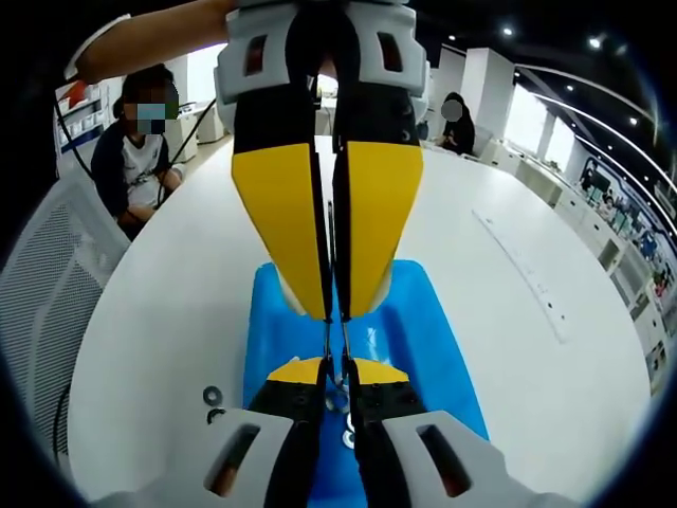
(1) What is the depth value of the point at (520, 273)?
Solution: 10.0 inches.
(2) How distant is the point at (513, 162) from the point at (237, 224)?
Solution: 127.2 inches.
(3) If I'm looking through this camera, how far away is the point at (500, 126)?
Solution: 108.6 inches.
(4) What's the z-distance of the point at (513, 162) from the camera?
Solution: 81.6 inches.
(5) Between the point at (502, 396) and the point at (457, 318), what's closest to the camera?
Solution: The point at (502, 396).
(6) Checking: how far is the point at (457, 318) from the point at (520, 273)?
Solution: 6.7 inches.
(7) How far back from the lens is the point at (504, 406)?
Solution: 4.8 inches.
